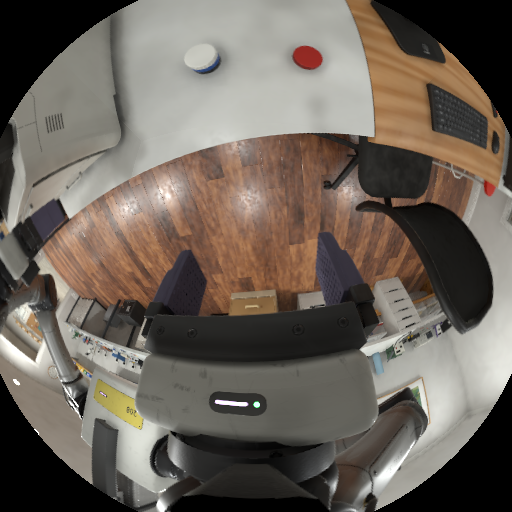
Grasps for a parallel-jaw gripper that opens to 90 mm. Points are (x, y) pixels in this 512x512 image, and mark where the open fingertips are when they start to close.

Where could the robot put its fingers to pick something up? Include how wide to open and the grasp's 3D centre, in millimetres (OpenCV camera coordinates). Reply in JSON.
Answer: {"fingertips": [[187, 72], [223, 50]], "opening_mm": 76, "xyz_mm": [-89, -339, 141]}

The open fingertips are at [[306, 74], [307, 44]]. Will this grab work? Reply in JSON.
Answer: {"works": true}

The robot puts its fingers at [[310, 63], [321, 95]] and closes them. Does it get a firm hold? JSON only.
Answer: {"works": false, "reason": "finger_hits_object"}

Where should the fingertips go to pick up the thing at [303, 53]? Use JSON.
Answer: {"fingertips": [[288, 49], [324, 69]]}

